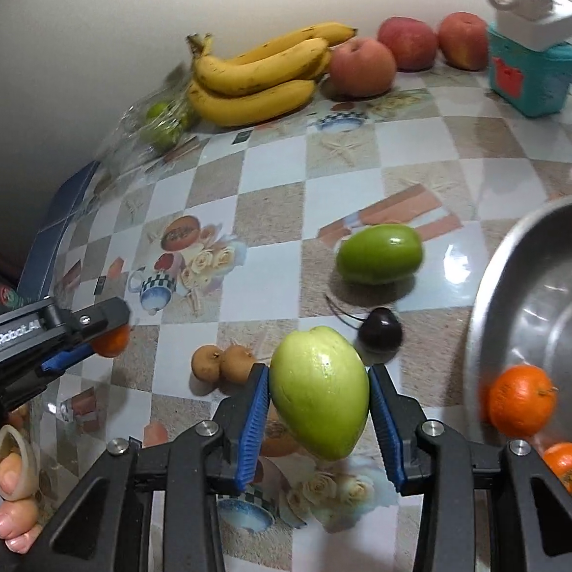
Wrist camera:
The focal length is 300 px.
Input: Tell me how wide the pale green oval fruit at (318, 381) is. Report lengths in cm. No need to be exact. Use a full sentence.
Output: A grasp on the pale green oval fruit at (318, 381) requires a jaw opening of about 4 cm.
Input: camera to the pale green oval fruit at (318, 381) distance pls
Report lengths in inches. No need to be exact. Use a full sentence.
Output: The camera is separated from the pale green oval fruit at (318, 381) by 4 in.
